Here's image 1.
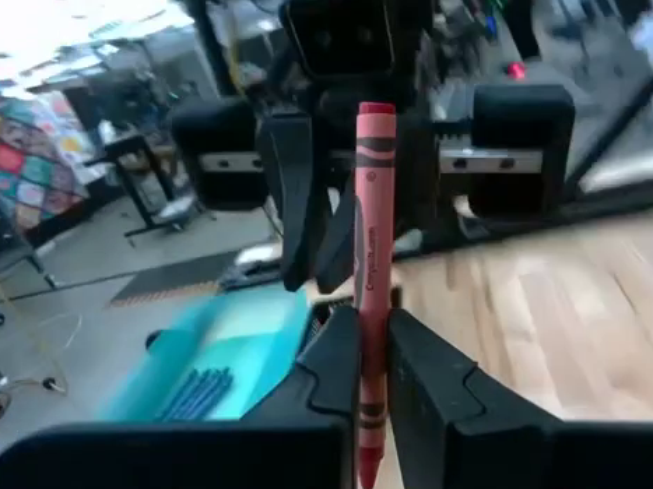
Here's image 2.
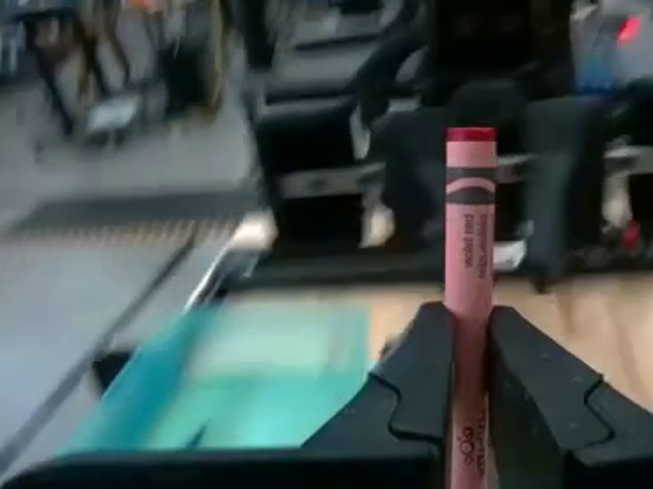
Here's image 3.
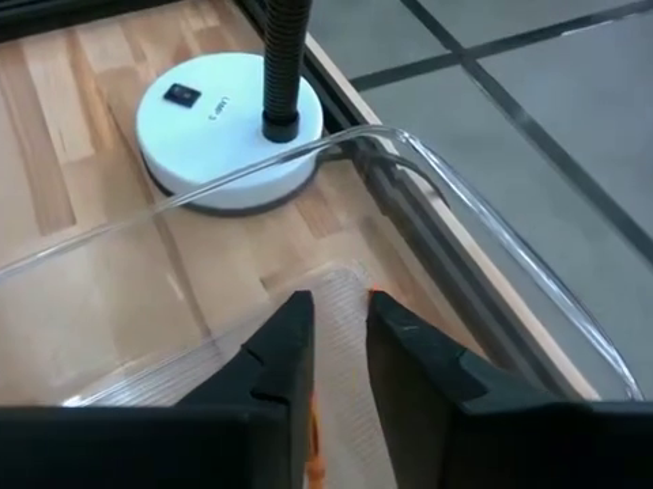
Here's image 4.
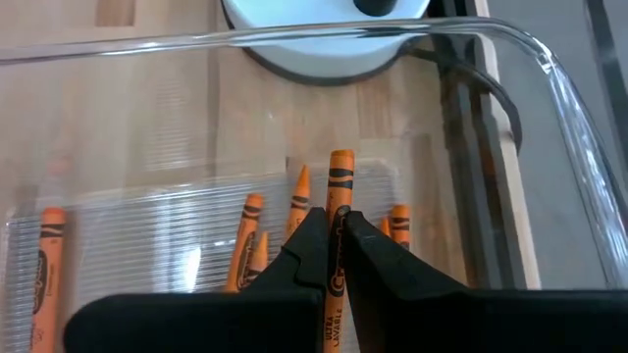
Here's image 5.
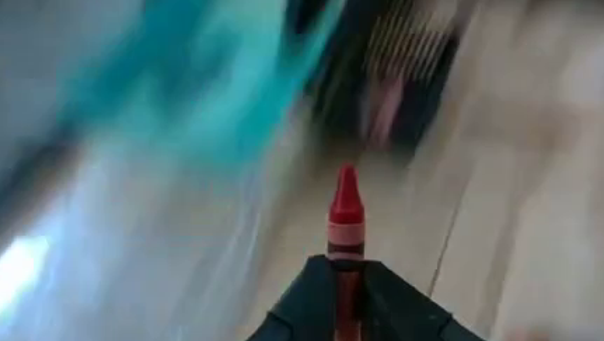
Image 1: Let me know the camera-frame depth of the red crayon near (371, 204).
0.10 meters
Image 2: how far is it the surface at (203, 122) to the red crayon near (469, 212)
4.49 meters
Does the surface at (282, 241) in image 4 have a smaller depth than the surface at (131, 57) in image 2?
yes
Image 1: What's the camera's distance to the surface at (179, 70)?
4.29 meters
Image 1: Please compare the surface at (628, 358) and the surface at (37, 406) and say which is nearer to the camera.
the surface at (628, 358)
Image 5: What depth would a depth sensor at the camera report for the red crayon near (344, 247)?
0.10 meters
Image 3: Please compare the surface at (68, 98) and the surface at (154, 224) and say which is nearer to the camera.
the surface at (154, 224)
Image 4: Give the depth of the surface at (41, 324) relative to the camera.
0.15 meters
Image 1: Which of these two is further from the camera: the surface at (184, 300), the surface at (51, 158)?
the surface at (51, 158)
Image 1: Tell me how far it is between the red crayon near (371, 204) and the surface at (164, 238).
4.43 meters
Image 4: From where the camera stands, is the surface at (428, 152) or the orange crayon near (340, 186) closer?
the orange crayon near (340, 186)
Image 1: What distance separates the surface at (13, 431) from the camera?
2.22 meters
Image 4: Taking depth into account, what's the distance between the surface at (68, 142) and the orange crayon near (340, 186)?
0.16 meters
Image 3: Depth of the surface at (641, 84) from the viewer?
1.83 meters
